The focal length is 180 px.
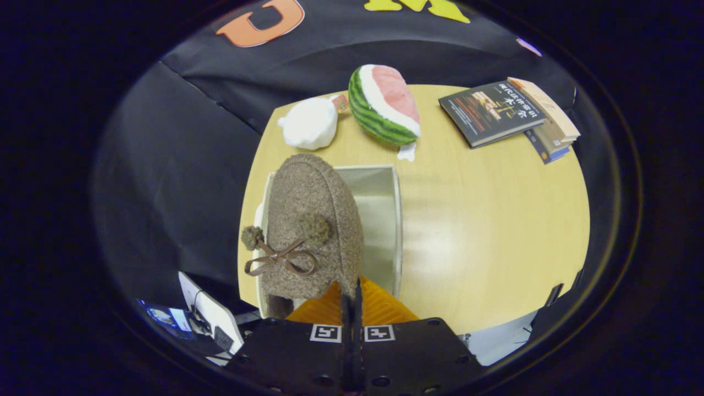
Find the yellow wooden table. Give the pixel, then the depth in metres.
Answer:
(484, 220), 0.297 metres

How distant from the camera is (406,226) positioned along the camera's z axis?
13.41 inches

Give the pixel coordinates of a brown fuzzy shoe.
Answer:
(310, 220)

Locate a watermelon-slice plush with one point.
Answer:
(385, 105)

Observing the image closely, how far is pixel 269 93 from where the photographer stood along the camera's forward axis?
552mm

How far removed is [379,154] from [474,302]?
448mm

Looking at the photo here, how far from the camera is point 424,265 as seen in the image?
310 mm

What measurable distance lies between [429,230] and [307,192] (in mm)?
277

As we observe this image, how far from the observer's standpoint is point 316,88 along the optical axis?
1.835 ft

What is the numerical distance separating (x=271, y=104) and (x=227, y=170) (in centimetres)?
43.4

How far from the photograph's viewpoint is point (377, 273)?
31.4 centimetres

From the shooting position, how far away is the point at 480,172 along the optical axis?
32.5 cm

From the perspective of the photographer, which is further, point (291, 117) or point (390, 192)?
point (291, 117)

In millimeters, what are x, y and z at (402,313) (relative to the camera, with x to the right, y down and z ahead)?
(26, 74, 80)

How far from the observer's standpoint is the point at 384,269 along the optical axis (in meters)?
0.313

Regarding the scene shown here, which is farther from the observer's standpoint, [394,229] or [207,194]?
[207,194]

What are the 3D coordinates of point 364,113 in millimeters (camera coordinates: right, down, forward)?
(15, -205, 317)

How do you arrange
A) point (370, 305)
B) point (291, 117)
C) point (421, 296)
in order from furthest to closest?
point (291, 117), point (421, 296), point (370, 305)

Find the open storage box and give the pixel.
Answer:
(396,220)

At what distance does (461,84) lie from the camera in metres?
0.443

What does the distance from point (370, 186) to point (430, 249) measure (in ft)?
0.606
